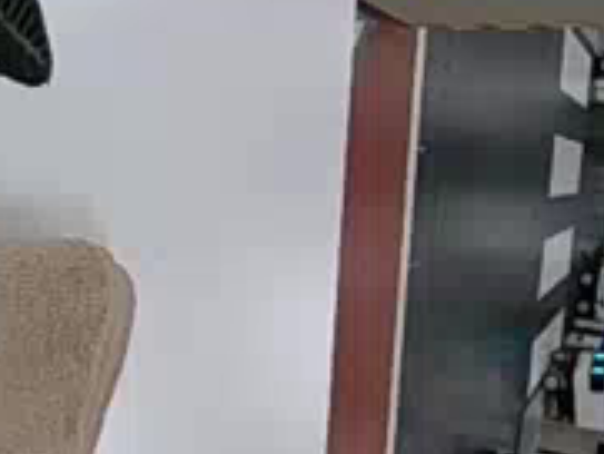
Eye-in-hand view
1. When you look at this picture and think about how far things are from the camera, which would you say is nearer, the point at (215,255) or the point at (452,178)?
The point at (215,255) is closer.
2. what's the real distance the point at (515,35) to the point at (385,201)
roughly 7.5 feet
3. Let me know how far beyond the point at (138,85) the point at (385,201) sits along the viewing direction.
It's 8.8 feet farther away.
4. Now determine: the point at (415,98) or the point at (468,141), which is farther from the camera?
It would be the point at (468,141).
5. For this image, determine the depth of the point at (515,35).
That's 15.4 feet.
